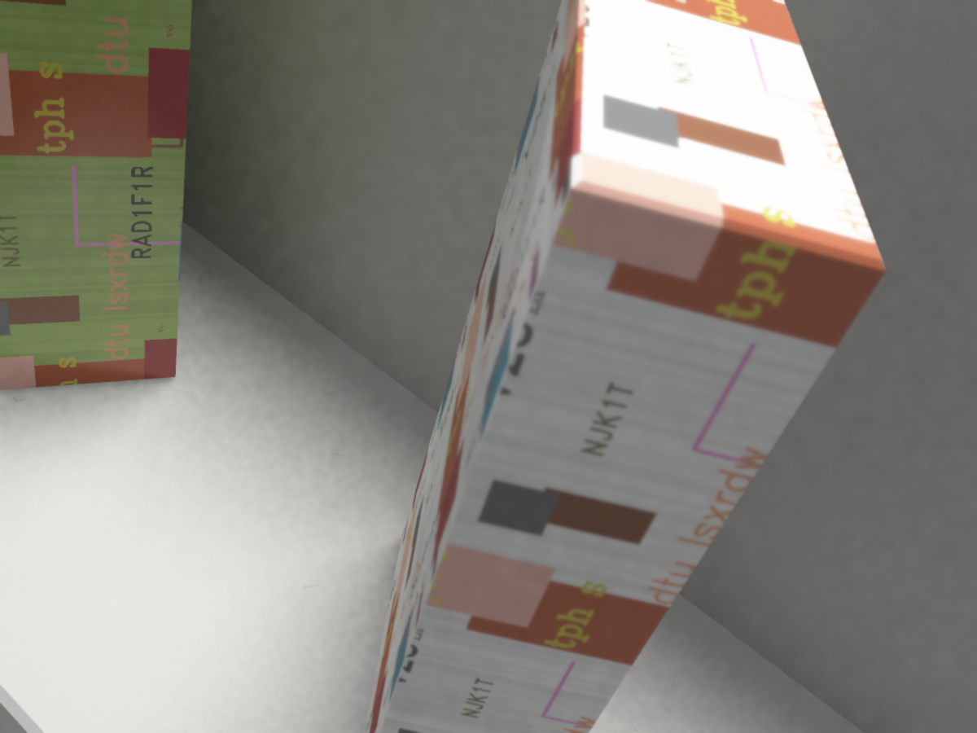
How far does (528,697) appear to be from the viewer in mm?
174

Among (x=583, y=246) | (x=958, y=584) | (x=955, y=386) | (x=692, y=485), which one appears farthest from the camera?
(x=958, y=584)

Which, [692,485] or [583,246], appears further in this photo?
[692,485]

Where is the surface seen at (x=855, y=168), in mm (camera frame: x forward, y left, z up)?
(208, -78, 42)

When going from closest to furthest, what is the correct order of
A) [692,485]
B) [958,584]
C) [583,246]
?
[583,246], [692,485], [958,584]

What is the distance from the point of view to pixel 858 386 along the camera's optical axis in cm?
23.0

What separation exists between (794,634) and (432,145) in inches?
6.72

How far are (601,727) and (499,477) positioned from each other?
5.70 inches

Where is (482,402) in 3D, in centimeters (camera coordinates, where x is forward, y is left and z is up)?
(14.6, 0.1, -0.5)

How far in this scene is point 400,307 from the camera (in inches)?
12.37

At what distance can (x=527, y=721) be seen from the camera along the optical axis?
0.590 feet

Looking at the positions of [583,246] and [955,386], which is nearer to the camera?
[583,246]

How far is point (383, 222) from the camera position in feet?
0.991

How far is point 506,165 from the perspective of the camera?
0.866 ft

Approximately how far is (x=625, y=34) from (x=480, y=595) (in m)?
0.088

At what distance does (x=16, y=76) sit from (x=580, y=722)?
188mm

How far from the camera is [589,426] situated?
129 millimetres

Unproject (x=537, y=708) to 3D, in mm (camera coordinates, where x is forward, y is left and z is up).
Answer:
(177, -9, -62)

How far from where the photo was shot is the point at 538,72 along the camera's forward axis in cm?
24.5

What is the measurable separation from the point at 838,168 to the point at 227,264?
10.61 inches

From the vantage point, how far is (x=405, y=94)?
27.4 centimetres

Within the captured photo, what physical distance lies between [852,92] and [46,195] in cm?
19.4

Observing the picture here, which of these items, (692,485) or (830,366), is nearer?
(692,485)
